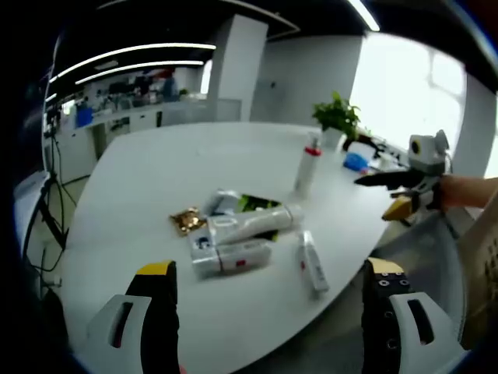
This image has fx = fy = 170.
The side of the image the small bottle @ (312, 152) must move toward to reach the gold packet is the left.
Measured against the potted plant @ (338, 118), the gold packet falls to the left in the image.
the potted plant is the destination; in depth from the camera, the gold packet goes farther
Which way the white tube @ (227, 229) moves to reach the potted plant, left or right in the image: right.
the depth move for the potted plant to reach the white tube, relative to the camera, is closer
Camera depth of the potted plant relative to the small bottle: farther.
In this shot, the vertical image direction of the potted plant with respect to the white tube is up.
